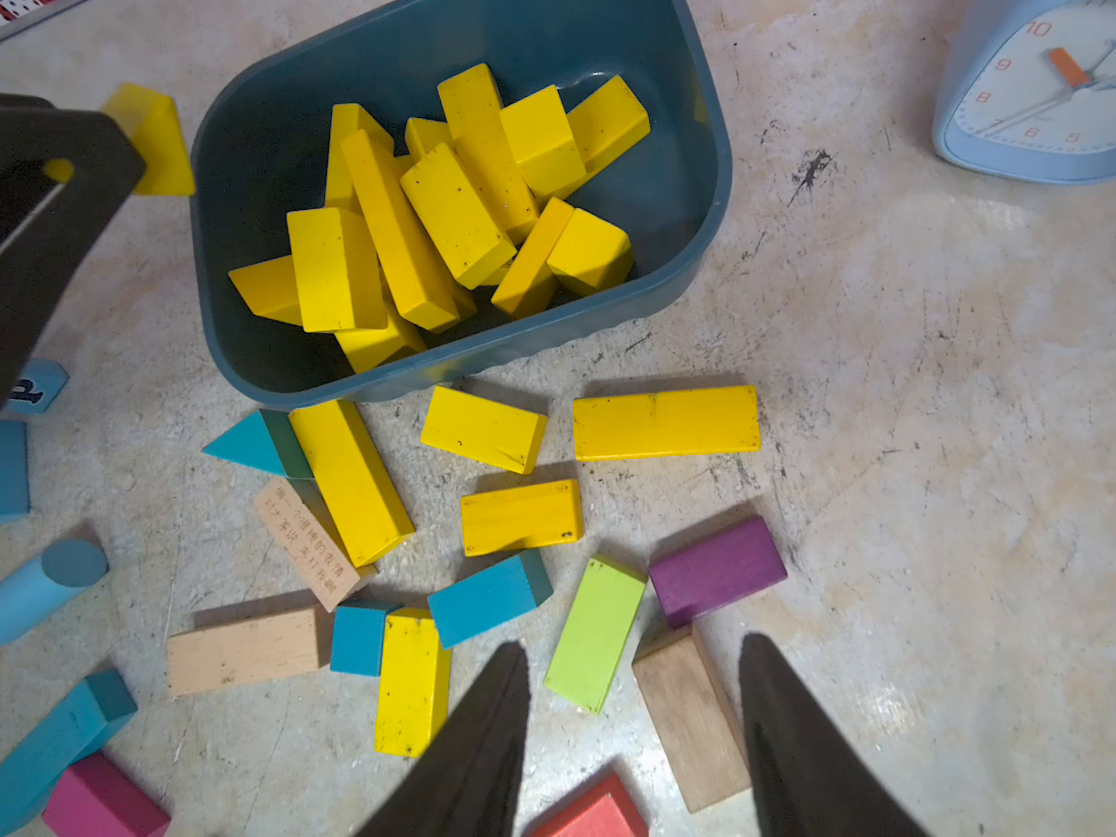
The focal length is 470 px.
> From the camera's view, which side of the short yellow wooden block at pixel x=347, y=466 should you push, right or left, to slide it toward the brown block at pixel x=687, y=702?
left
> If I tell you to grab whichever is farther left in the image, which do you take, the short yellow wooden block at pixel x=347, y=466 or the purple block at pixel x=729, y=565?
the short yellow wooden block
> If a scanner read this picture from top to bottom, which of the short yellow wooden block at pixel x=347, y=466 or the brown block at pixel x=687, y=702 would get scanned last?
the brown block
